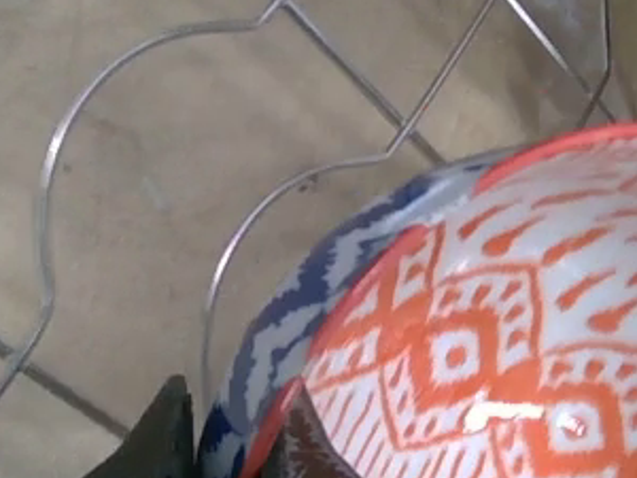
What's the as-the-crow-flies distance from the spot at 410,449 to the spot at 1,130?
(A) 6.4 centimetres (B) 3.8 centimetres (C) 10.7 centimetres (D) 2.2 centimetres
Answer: C
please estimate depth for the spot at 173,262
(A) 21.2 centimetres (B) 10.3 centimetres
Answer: A
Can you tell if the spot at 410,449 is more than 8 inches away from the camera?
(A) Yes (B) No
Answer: B
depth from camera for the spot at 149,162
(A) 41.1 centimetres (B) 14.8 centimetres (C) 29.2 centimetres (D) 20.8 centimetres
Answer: D
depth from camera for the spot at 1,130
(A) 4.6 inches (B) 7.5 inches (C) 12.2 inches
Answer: B
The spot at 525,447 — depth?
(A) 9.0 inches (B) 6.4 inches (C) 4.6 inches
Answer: B
